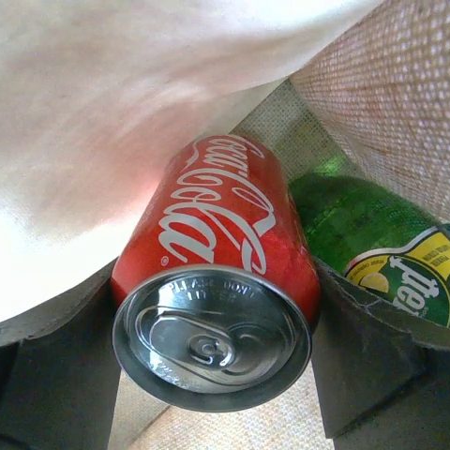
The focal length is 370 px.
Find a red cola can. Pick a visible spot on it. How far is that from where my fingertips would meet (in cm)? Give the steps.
Where the fingertips would meet: at (216, 267), depth ≈ 14.9 cm
Red cola can: at (216, 283), depth ≈ 8.9 cm
Forward = object depth - fingertip depth = 8.9 - 14.9 = -6.0 cm
Right of the fingertips ≈ 0.1 cm
Down from the fingertips ≈ -0.3 cm
Straight-line distance = √(forward² + right² + down²) = √((-6.0)² + 0.1² + (-0.3)²) = 6.0 cm
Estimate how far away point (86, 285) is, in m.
0.110
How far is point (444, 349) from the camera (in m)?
0.058
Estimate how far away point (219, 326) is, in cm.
9.3
